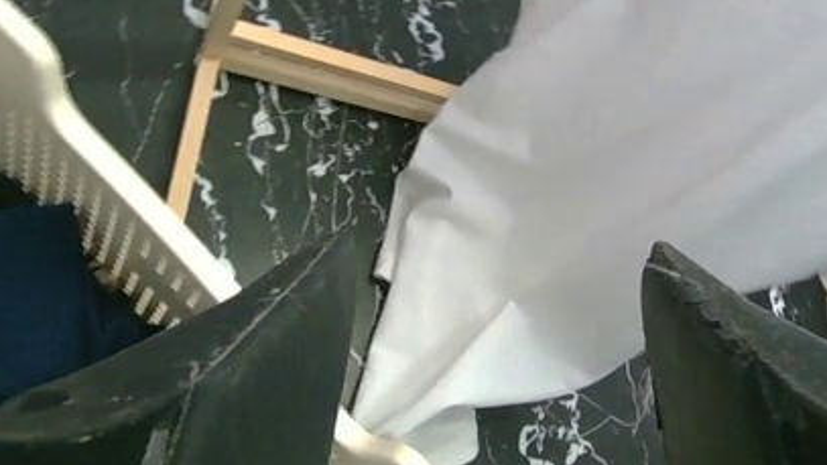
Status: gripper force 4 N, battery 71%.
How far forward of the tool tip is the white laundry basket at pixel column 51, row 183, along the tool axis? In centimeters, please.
14.1 cm

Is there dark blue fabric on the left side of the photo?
Yes, there is.

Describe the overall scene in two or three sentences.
Two dark gripper fingers reach in from the bottom of the view, over a black surface with white marble-like veins. A white cloth stretches across the right side, and a pale perforated container with dark blue fabric in it is on the left. Light wooden strips lie near the top.

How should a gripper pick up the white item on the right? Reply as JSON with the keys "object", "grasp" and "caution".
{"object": "white cloth", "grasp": "pinch a raised fold or loose edge between the fingers", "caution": "lift slowly so the cloth does not snag on the wooden strips"}

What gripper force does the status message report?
The reported gripper force is 4 N.

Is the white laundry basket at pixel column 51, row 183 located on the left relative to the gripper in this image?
yes

